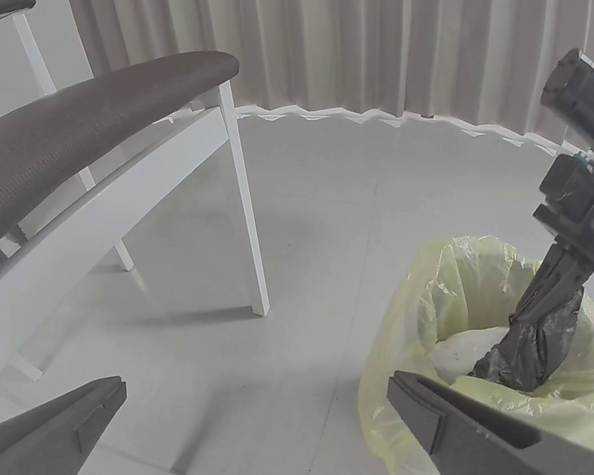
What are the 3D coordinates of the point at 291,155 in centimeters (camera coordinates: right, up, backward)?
(-1.5, 31.3, -109.4)

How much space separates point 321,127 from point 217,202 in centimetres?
69.6

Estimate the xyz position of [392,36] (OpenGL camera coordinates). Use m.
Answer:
(0.411, 0.803, -1.023)

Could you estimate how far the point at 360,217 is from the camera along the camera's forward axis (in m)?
0.80

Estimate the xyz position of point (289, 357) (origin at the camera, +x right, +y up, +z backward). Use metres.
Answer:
(-0.010, -0.214, -0.497)

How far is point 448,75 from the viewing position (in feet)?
3.60

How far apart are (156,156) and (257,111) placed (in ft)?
4.46

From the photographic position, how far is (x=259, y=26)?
110.1 centimetres

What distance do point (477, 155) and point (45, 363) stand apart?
150.8cm

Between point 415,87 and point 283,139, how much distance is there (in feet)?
2.07

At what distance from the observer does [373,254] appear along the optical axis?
691mm

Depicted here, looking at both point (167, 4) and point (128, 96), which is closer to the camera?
point (128, 96)

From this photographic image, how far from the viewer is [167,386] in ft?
1.45

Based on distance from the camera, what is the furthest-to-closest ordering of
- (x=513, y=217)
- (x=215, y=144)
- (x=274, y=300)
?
(x=513, y=217)
(x=274, y=300)
(x=215, y=144)

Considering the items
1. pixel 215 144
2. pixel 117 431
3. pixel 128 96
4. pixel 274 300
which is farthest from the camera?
pixel 274 300

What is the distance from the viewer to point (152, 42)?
1.23 m

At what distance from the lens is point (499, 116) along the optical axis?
3.674 feet

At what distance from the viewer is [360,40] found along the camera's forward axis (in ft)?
3.46

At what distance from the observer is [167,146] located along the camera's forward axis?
8.88 inches

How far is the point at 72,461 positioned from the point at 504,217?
1.00 m

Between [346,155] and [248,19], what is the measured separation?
2.537 feet

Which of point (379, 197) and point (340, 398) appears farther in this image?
point (379, 197)

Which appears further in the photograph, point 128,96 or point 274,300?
point 274,300
